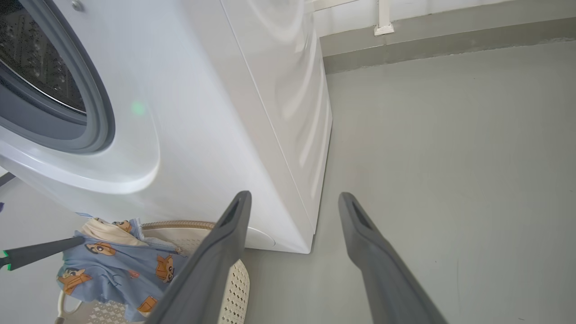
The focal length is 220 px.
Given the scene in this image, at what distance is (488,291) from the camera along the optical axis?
0.984ft

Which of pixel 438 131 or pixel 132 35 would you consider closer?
pixel 132 35

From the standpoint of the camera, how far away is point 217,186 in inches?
10.94

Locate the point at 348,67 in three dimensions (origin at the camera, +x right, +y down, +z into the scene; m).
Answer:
(0.222, -0.351, 0.811)

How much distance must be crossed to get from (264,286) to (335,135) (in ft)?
1.327

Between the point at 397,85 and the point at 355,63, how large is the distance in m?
0.186

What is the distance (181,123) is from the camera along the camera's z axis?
0.666ft

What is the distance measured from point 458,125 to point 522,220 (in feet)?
0.826

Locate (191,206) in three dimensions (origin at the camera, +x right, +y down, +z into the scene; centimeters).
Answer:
(-14.7, 6.7, 34.2)

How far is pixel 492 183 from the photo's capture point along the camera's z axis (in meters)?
0.403

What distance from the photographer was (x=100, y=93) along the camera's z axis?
22.6cm

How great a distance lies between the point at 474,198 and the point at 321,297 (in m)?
0.324

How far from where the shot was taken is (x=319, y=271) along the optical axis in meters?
0.389

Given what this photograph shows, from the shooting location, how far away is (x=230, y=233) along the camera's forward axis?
0.254ft

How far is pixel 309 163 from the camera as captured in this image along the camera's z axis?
400 millimetres

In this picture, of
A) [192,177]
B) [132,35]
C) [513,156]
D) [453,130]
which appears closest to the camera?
[132,35]

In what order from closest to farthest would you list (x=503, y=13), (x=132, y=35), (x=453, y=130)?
(x=132, y=35) → (x=453, y=130) → (x=503, y=13)

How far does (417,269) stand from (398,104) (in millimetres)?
453

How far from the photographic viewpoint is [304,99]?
371 millimetres

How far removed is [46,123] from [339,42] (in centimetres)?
88.2

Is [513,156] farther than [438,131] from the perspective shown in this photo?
No

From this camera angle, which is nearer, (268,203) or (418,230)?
(268,203)

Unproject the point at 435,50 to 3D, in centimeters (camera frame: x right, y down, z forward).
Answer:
(49.2, -37.7, 72.5)
